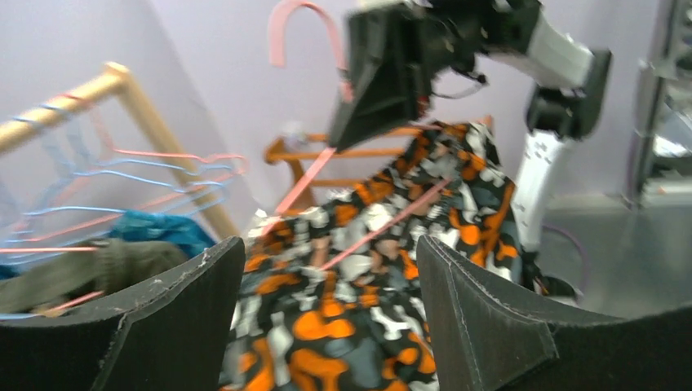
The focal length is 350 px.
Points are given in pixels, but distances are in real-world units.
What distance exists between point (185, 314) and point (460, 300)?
7.3cm

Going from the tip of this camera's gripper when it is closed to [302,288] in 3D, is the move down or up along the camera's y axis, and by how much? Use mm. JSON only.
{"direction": "down", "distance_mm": 58}

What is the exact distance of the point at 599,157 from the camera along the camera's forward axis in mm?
775

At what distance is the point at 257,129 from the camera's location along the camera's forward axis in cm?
102.3

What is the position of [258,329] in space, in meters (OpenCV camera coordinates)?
(-0.074, 0.106, 0.285)

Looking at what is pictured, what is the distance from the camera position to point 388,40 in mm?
283

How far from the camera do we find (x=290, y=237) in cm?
31.8

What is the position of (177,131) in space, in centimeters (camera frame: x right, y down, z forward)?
(-44.8, -17.7, 91.4)

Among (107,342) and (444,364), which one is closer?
(107,342)

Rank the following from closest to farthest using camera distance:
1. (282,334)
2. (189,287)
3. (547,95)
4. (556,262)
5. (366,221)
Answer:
(189,287) < (282,334) < (366,221) < (547,95) < (556,262)

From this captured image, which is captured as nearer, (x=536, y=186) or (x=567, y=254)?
(x=536, y=186)

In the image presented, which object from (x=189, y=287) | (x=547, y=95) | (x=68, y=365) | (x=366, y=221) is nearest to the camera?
(x=68, y=365)

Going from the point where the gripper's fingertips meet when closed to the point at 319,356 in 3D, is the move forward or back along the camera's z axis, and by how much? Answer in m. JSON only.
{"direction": "forward", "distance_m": 0.133}

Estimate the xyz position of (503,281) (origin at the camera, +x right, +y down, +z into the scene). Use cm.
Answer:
(4.1, 2.2, 9.4)

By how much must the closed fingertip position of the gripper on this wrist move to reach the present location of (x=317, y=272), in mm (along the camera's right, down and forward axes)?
(-22, 46, 165)

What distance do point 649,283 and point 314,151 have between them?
0.701 meters

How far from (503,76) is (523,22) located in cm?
42.3

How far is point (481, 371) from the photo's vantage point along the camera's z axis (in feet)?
0.266

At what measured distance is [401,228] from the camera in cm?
37.3

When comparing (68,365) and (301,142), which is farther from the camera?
(301,142)

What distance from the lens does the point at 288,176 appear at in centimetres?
110.1

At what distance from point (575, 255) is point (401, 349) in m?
0.596

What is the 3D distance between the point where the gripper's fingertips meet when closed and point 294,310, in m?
0.167

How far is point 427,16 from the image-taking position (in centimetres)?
29.1

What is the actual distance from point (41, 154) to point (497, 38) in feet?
2.112

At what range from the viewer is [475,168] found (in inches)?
15.58

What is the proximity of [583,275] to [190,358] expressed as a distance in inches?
30.42
